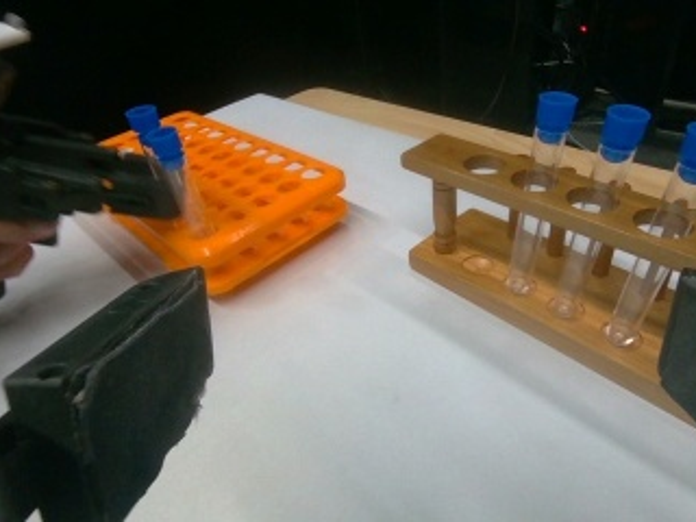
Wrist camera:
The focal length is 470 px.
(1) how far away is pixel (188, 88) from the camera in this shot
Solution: ~124.4 centimeters
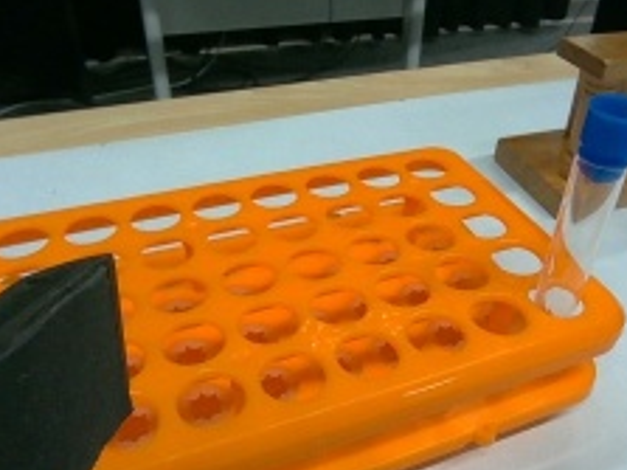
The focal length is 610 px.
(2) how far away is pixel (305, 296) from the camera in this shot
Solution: ~19.4 centimeters
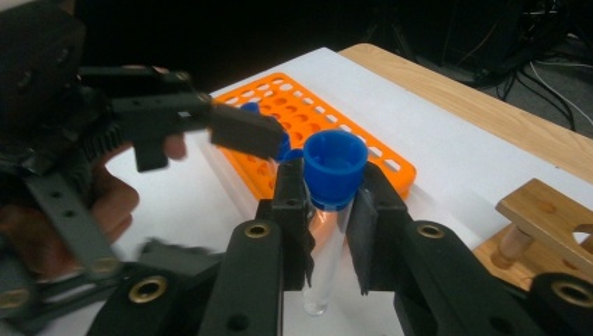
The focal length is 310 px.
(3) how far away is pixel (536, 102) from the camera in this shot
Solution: ~135.9 centimeters
